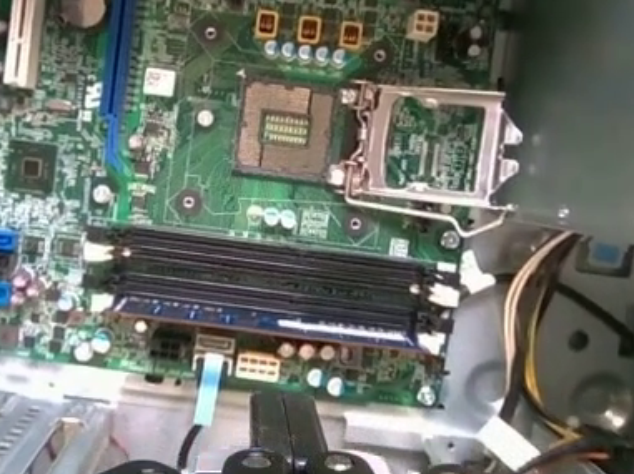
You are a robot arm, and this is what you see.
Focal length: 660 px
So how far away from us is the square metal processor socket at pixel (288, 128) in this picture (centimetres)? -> 29.3 centimetres
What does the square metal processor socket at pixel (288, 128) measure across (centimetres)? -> 4.1 centimetres
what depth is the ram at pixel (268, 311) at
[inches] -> 11.5 inches
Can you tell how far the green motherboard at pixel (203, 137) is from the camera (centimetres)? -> 29.4 centimetres
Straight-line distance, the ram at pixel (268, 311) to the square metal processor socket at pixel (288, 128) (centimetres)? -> 8.2 centimetres
